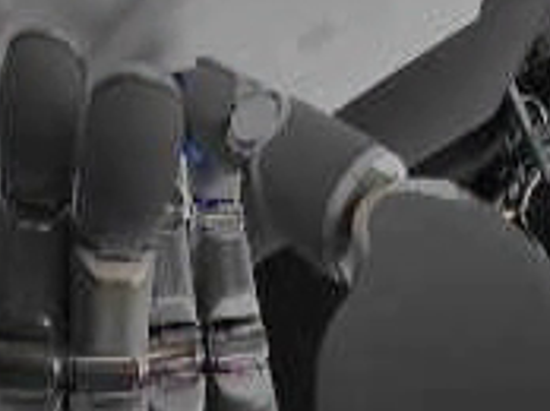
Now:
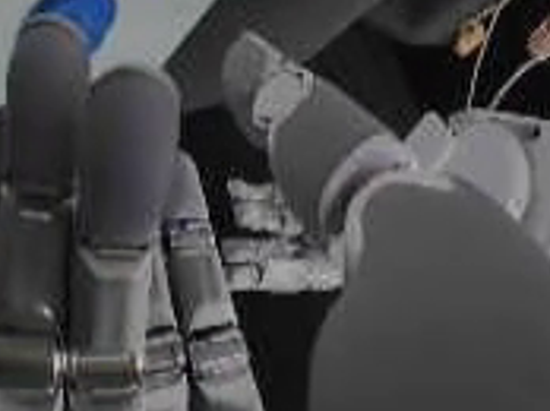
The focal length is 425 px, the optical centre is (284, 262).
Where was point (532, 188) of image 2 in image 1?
out of view
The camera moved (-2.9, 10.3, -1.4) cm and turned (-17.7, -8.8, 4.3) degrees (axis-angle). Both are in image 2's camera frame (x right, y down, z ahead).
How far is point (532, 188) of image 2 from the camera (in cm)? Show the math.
Match in image 1: out of view, so can't triangulate
Depth by eye ≈ 32.0 cm
